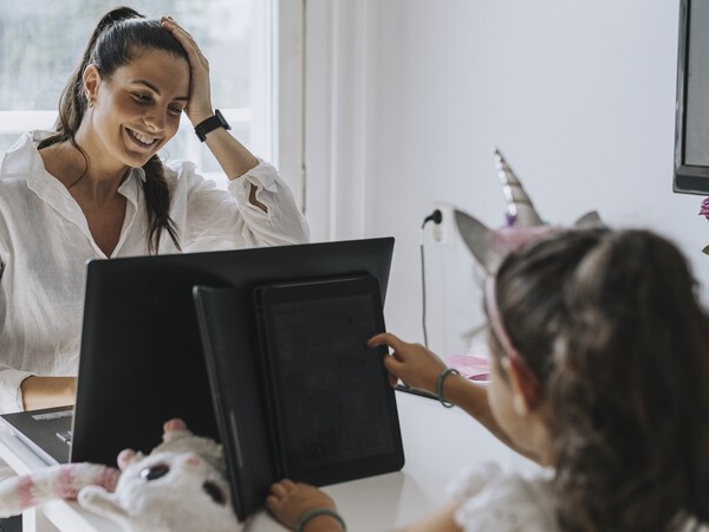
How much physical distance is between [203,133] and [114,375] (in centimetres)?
84

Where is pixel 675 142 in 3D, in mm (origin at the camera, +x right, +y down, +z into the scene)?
(555, -214, 1838)

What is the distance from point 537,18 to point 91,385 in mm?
1441

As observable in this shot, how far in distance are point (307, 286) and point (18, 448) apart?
17.8 inches

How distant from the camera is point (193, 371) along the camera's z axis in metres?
1.25

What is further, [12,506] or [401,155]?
[401,155]

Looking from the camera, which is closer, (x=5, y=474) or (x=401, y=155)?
(x=5, y=474)

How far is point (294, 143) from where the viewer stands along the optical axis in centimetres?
278

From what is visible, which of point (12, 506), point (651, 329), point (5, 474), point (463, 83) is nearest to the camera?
point (651, 329)

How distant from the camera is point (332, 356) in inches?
49.6

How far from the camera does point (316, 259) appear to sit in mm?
1303

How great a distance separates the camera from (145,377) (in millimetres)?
1219

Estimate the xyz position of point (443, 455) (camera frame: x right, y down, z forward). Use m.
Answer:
(0.12, 0.25, 1.38)

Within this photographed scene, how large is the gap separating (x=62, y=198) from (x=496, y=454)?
86 cm

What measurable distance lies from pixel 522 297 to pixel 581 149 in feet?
4.49

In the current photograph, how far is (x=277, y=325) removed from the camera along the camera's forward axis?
1.22 meters

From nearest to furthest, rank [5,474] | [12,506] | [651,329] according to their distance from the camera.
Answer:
[651,329]
[12,506]
[5,474]

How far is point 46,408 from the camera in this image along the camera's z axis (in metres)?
1.54

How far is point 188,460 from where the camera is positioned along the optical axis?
1098 mm

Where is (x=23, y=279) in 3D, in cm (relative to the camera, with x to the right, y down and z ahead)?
(-55, 2, 177)

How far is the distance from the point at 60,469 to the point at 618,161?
132 centimetres

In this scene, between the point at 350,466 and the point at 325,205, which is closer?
the point at 350,466

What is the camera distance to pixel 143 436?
124cm
